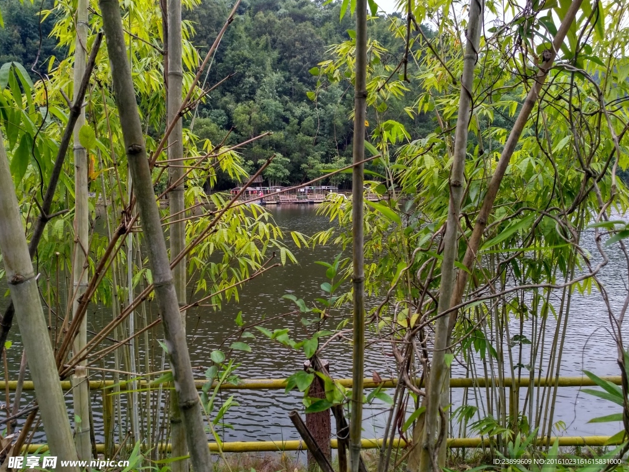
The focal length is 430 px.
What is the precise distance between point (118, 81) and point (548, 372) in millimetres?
2432

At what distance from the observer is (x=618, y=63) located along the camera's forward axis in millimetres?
1820

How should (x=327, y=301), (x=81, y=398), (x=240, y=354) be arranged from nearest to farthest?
1. (x=327, y=301)
2. (x=81, y=398)
3. (x=240, y=354)

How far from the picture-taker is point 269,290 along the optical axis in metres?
9.44

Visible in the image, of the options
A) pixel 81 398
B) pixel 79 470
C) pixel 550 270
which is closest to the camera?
pixel 79 470

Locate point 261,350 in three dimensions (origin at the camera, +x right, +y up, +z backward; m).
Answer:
(-0.77, -1.66, -6.25)

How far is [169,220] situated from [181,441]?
0.41 m

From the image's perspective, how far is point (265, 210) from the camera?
2.55 m

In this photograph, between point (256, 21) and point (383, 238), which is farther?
point (256, 21)

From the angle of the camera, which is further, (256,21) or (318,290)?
(256,21)

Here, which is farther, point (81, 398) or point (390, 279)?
point (390, 279)

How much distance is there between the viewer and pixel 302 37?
1276 inches

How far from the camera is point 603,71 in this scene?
189cm

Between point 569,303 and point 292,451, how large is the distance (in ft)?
5.84

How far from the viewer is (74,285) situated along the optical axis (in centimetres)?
94

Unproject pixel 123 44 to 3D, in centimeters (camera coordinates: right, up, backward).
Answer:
(-21, 21, -48)

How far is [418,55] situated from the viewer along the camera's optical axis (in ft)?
9.05

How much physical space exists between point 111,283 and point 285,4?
38083 mm

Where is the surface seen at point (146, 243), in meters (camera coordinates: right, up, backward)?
(-0.19, -0.01, -0.50)

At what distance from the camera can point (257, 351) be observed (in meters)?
6.22

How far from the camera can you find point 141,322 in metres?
2.43

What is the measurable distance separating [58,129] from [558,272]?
300 cm

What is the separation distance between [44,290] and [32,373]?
2.74m
